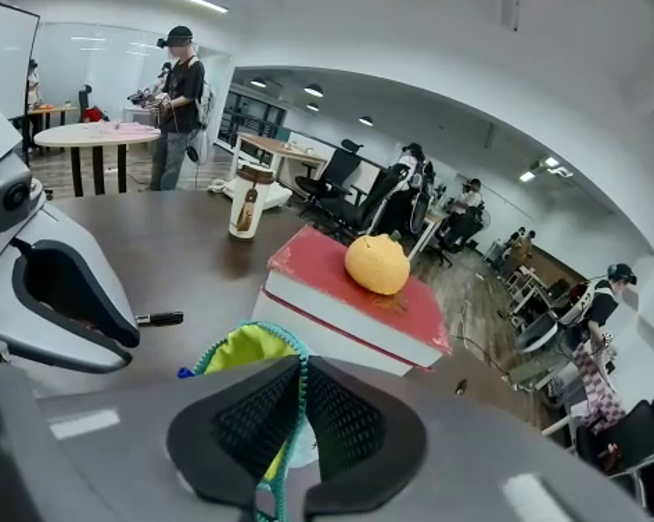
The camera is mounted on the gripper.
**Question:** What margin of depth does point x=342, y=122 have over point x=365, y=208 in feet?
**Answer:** Approximately 9.7ft.

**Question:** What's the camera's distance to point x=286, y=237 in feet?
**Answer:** I'd estimate 2.0ft.

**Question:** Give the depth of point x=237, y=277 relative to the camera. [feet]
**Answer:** Around 1.3ft.

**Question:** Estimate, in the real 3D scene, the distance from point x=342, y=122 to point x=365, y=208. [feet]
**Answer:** Close to 14.3ft.

